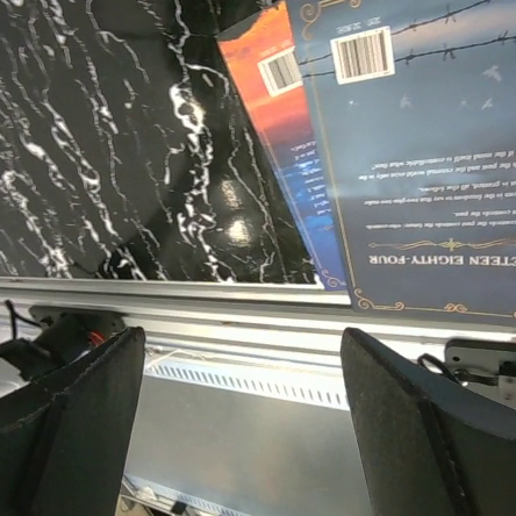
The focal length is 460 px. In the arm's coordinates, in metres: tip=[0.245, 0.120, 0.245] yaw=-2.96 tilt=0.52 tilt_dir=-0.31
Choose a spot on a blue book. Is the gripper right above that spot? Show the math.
Blue book: at (463, 114)
Where the gripper would land: (369, 162)
Offset right in the image ≈ 0.044 m
Offset up in the image ≈ 0.034 m
Image right, in the arm's axes = (cos(yaw), sin(yaw)) = (cos(-2.96), sin(-2.96)) = (-0.984, -0.181)
Image up, in the arm's axes = (-sin(yaw), cos(yaw)) = (0.181, -0.984)
Move = offset right × image right + offset up × image up = 0.044 × (-0.984, -0.181) + 0.034 × (0.181, -0.984) = (-0.037, -0.041) m
Goal = tip + move = (0.245, 0.120) + (-0.037, -0.041) = (0.208, 0.079) m
Length of the move = √((-0.037)² + (-0.041)²) = 0.055 m
Lined up (within 0.02 m)? 0.055 ≥ 0.02, so no
